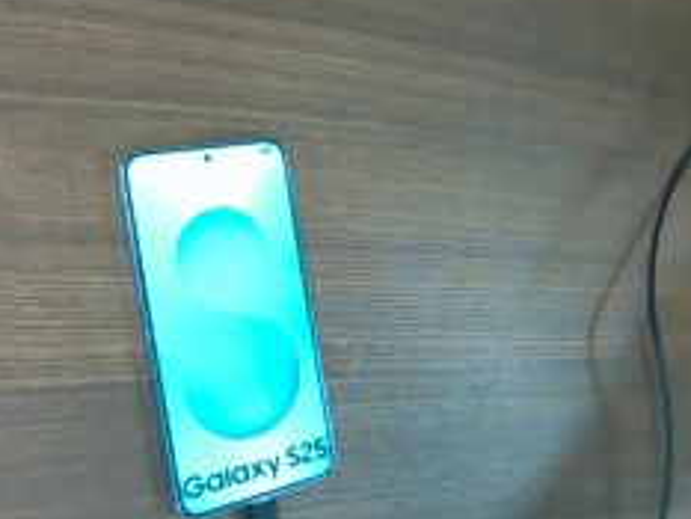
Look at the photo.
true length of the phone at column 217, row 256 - 14 centimetres
